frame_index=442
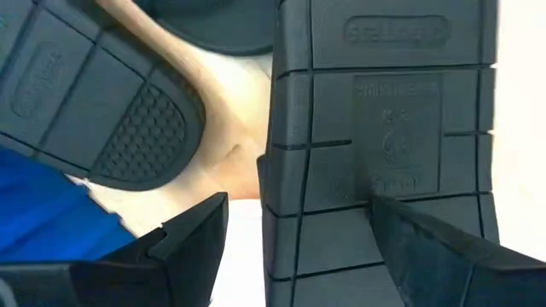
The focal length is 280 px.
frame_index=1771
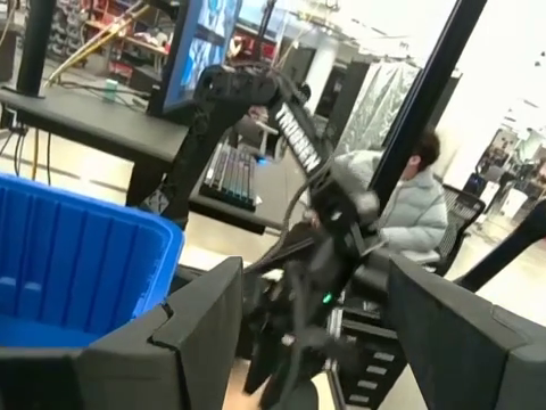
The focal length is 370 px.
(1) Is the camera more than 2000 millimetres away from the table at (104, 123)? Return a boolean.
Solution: false
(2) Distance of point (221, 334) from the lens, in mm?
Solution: around 80 millimetres
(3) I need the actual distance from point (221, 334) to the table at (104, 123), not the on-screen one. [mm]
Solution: around 1005 millimetres
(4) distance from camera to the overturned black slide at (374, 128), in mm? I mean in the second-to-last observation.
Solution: around 106 millimetres
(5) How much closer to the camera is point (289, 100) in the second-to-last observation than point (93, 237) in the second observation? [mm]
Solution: 377 millimetres
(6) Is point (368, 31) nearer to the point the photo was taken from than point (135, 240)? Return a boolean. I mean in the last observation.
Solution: false
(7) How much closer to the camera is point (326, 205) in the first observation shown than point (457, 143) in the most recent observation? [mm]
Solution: 3758 millimetres
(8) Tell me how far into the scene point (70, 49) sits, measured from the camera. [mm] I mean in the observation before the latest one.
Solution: around 134 millimetres
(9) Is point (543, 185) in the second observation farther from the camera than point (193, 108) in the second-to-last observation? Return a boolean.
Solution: true
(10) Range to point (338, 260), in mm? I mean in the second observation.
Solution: around 417 millimetres
